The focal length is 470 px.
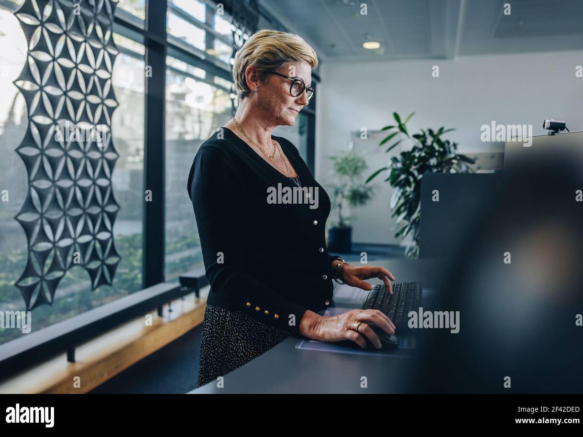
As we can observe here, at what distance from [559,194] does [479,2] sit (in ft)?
15.0

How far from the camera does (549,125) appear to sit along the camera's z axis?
51.2 inches

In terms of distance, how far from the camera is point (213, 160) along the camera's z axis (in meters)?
1.00

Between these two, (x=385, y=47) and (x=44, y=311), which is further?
(x=385, y=47)

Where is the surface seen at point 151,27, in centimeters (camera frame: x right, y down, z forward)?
(-98, -134, 328)

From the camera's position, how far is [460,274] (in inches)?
59.3

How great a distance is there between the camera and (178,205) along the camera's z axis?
3893 millimetres

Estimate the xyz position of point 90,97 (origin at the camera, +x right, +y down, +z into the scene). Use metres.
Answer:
(-1.07, -0.64, 2.48)

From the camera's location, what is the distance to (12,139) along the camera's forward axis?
7.23 feet

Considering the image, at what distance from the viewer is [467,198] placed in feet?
7.30

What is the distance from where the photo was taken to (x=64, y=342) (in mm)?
2323

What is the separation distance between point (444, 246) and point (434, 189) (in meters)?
0.30

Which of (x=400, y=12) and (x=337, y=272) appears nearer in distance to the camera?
(x=337, y=272)

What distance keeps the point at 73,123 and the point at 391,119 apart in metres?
5.97

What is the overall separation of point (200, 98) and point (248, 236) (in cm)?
333

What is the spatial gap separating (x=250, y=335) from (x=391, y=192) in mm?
6816

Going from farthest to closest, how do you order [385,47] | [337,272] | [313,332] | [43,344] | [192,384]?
[385,47] → [192,384] → [43,344] → [337,272] → [313,332]

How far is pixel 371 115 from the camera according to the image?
7.76 m

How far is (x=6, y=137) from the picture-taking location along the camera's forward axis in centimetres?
218

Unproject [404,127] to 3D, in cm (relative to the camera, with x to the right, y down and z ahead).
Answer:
(92, -74, 379)

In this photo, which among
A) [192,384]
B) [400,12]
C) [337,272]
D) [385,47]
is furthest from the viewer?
[385,47]

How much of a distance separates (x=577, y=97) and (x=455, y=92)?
1.72m
